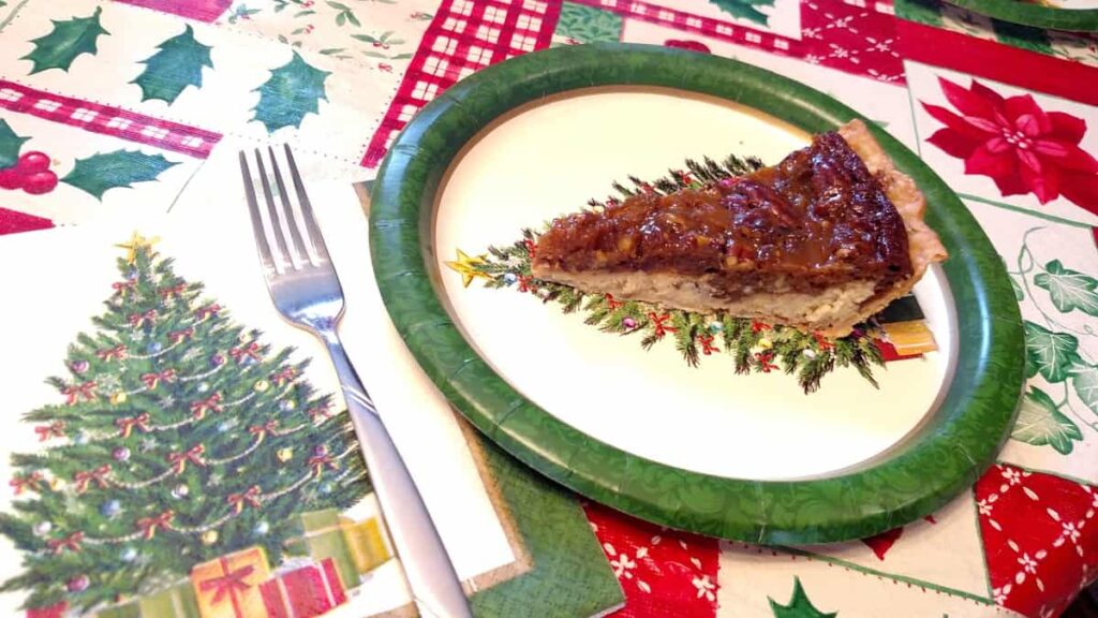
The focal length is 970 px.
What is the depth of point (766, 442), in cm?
28.7
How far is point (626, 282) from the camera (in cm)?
32.4
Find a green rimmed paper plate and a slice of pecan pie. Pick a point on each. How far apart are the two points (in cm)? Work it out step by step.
Green rimmed paper plate: at (655, 396), depth ~ 29.3 cm
Slice of pecan pie: at (760, 238), depth ~ 32.0 cm
Gap across the image ~ 6.2 cm
Depth gap = 32.0 - 29.3 = 2.7 cm
Distance = sqrt(gap across the image**2 + depth gap**2) = sqrt(6.2**2 + 2.7**2) = 6.8 cm
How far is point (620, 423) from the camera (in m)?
0.283
